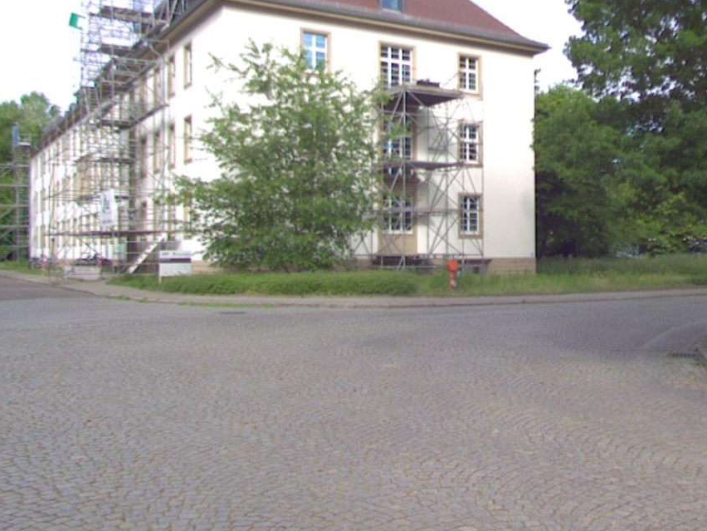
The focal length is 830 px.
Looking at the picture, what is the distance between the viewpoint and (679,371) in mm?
10139

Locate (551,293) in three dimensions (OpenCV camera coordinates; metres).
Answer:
(6.60, 0.94, 27.06)

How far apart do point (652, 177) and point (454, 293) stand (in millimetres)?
8894

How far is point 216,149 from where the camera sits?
3221 cm

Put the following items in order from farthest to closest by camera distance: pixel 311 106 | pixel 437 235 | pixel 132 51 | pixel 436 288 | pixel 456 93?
1. pixel 132 51
2. pixel 437 235
3. pixel 456 93
4. pixel 311 106
5. pixel 436 288

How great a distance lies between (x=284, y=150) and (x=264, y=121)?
1585 millimetres

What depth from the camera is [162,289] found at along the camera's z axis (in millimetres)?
32217

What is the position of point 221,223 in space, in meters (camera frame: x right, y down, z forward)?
(-4.66, -1.49, 30.87)

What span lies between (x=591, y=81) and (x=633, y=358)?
79.5 ft

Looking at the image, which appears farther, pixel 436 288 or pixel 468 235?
pixel 468 235

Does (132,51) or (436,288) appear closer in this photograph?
(436,288)

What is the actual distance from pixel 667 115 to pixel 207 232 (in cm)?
1993

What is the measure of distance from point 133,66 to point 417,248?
20254 mm

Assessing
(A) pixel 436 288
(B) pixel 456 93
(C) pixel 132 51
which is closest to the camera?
(A) pixel 436 288

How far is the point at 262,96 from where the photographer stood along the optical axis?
36449 mm

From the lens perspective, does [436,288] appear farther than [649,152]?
No

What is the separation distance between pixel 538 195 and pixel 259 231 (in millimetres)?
26395

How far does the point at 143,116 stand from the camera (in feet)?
147

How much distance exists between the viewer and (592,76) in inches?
1307

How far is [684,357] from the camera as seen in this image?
11.9 meters

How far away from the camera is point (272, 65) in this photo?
120 feet

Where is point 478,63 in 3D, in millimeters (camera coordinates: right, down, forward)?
(6388, -9991, 41444)

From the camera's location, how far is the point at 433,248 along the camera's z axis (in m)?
40.4
